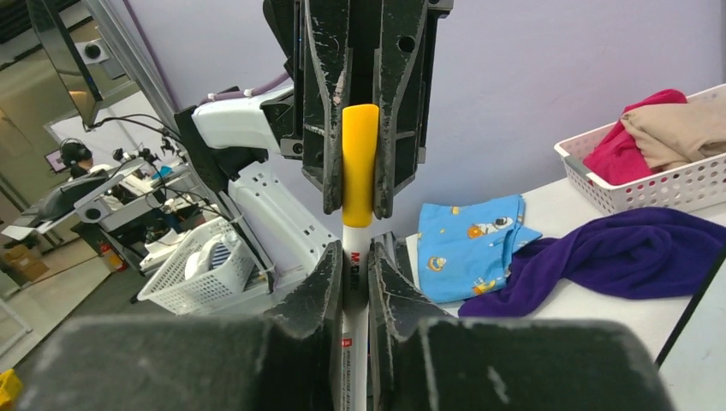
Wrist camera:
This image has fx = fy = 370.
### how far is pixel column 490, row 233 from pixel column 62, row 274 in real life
About 543.4 centimetres

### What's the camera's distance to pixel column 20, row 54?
About 376.8 centimetres

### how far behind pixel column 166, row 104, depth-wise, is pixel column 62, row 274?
About 372.7 centimetres

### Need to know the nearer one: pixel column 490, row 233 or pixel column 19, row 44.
Pixel column 490, row 233

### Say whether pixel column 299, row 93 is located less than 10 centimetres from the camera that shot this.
No

